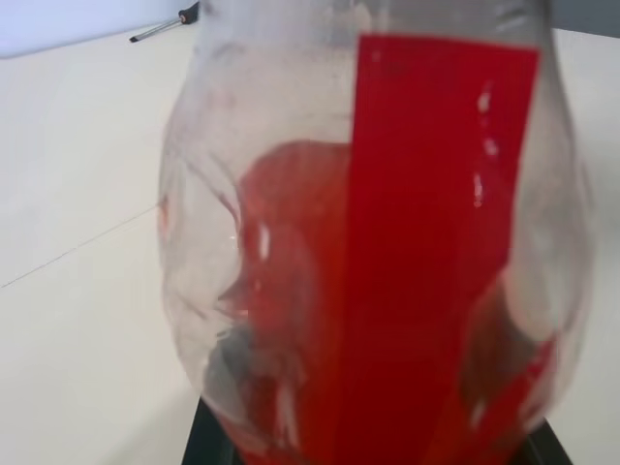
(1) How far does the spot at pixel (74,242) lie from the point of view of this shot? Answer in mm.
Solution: Around 211 mm.
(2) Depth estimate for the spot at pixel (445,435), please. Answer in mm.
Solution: The camera is 63 mm from the spot at pixel (445,435).
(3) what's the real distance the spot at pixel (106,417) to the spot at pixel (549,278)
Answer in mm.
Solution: I get 195 mm.
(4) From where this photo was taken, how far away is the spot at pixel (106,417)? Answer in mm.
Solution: Roughly 142 mm.
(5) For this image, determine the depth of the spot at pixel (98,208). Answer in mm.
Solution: The camera is 232 mm from the spot at pixel (98,208).
